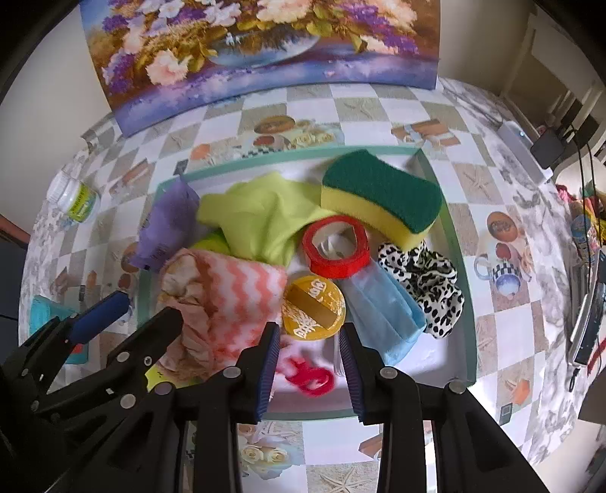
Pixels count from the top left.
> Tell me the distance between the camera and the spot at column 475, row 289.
18 centimeters
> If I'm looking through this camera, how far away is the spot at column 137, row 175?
27 centimeters
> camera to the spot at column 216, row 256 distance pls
14 centimeters
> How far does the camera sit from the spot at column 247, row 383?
7 centimeters
